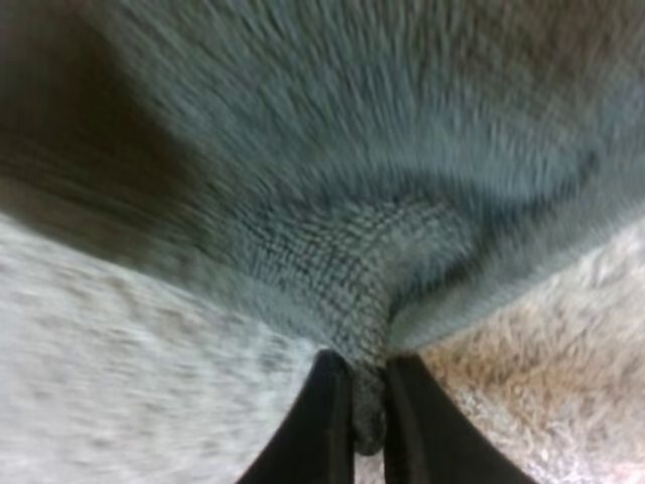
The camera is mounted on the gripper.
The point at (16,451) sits 134 mm from the camera.
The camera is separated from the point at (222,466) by 128 mm.
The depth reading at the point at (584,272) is 111 mm.
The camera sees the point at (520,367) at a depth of 115 mm.
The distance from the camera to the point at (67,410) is 130 mm.
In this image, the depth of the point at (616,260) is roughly 110 mm.
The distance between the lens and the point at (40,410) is 131 mm.
